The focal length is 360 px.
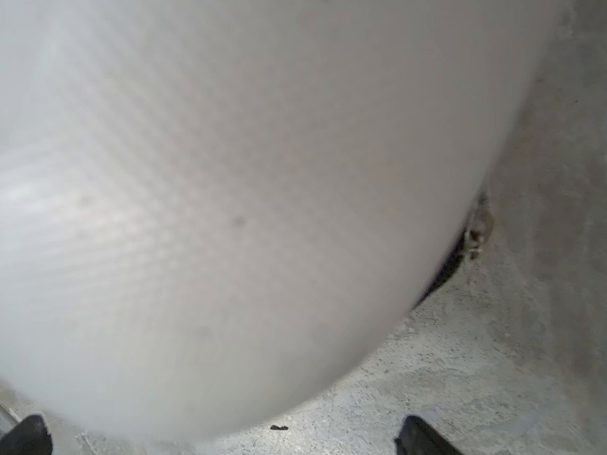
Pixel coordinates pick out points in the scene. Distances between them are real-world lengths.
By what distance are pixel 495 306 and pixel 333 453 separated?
0.381 ft

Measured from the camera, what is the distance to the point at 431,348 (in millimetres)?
216

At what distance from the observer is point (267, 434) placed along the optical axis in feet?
0.738

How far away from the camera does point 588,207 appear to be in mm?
214

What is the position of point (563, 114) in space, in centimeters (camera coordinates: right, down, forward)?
(12.6, -5.3, 22.1)

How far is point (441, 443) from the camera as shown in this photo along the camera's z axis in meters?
0.086

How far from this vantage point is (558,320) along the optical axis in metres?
0.209

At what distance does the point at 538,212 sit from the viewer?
0.217 meters

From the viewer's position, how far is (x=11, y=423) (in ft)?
0.859

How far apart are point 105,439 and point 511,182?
1.020 feet

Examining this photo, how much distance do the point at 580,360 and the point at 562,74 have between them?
0.133 metres

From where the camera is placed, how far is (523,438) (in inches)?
8.06

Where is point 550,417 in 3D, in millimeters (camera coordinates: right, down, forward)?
(113, 85, 204)

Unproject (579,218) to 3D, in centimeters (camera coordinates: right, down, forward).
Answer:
(12.8, -0.4, 21.4)

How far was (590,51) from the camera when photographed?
223mm

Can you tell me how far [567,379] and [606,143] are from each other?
10.8 centimetres

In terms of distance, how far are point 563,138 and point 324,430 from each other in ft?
0.633

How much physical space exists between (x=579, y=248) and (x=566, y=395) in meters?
0.066
